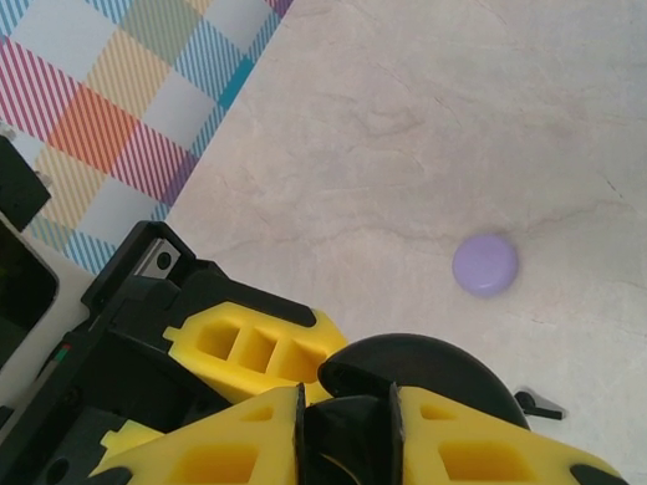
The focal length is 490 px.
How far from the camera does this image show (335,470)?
96 millimetres

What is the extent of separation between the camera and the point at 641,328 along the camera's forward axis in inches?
12.26

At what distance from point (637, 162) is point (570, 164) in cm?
4.6

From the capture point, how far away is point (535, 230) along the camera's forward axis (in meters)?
0.376

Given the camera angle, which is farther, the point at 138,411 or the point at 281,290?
the point at 281,290

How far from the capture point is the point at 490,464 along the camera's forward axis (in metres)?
0.070

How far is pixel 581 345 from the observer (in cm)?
32.9

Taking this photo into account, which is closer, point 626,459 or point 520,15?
point 626,459

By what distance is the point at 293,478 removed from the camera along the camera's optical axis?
0.224 feet

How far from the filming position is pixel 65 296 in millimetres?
141

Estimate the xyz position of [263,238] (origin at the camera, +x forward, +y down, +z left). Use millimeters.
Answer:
(557, -5, 68)

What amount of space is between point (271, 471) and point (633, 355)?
32.5cm

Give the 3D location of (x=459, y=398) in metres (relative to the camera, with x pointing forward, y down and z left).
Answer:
(0.095, 0.030, -0.027)

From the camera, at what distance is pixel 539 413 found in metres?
0.323

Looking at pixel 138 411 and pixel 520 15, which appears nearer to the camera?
pixel 138 411

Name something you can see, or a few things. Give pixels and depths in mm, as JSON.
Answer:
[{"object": "lavender case", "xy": [485, 264], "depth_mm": 370}]

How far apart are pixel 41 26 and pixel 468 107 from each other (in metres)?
0.497

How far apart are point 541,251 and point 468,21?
0.888 ft
